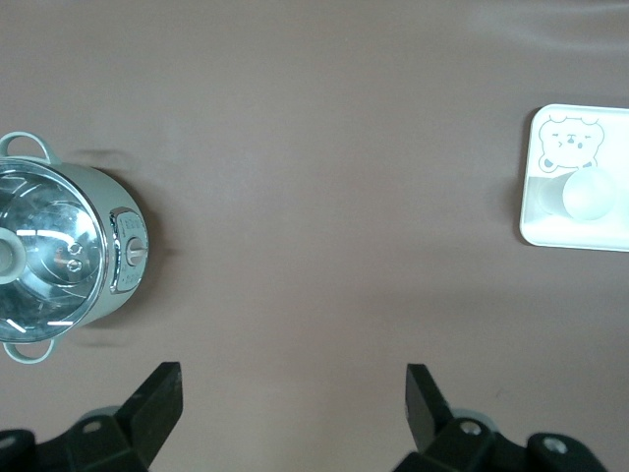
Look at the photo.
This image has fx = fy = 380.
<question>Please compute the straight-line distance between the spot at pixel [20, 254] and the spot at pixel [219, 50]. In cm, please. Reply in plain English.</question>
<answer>My estimate is 40.1cm.</answer>
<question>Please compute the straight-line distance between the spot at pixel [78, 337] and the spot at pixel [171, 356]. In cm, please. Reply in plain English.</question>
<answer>My estimate is 16.1cm.</answer>
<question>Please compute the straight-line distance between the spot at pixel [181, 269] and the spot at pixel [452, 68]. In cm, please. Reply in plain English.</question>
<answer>My estimate is 54.0cm.</answer>
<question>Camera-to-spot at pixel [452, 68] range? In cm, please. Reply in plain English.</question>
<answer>59.2cm.</answer>
